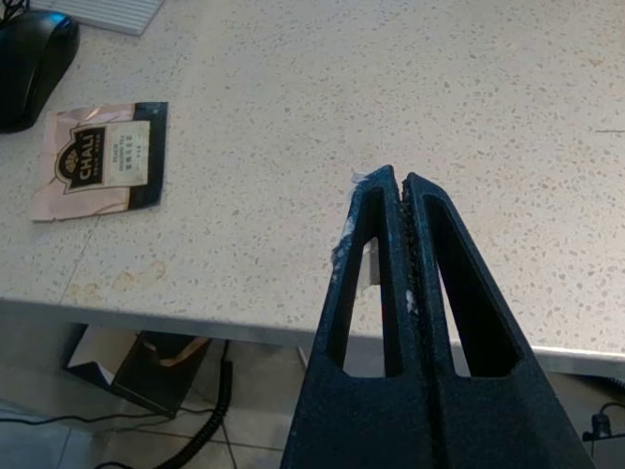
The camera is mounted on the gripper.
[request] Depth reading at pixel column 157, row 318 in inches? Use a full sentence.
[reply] The range from the camera to pixel column 157, row 318 is 15.3 in.
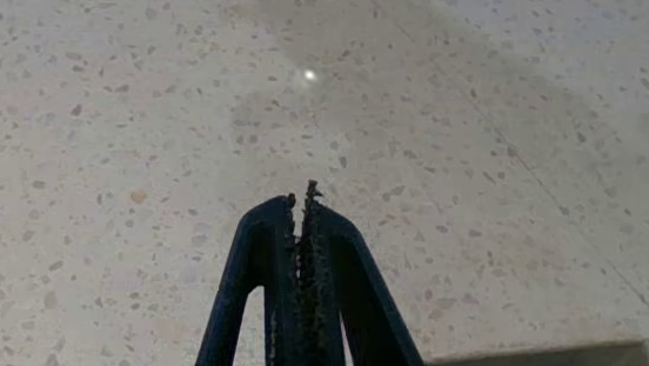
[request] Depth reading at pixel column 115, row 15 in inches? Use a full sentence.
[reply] The range from the camera to pixel column 115, row 15 is 10.6 in.
